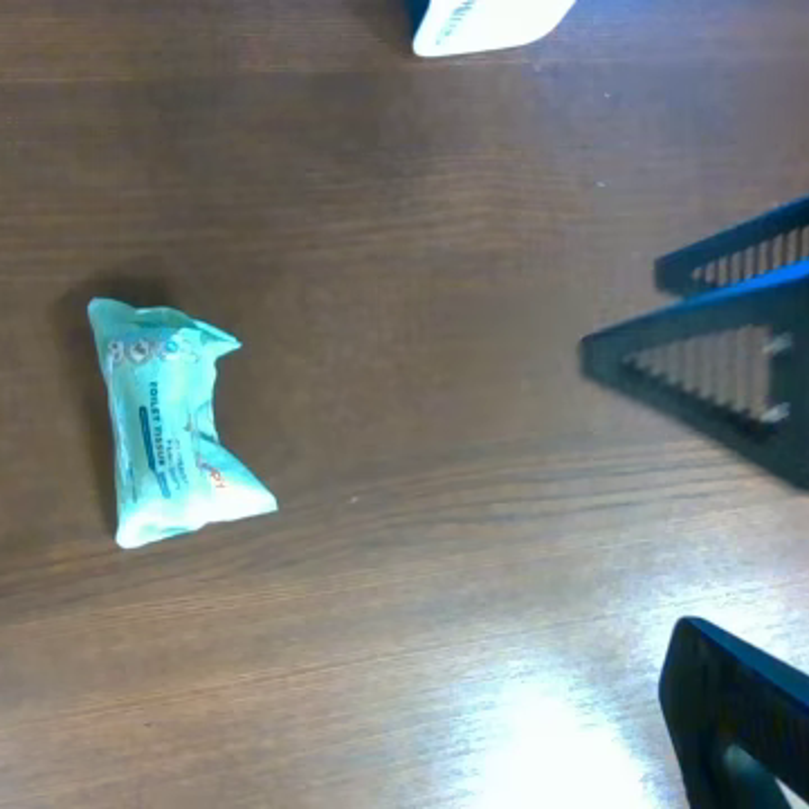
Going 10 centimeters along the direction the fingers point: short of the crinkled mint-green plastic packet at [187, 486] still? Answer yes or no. yes
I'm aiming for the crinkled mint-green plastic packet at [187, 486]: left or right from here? left
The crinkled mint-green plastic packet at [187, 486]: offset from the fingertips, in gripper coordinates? left: 5.8 centimeters, then down: 11.9 centimeters, then forward: 23.1 centimeters
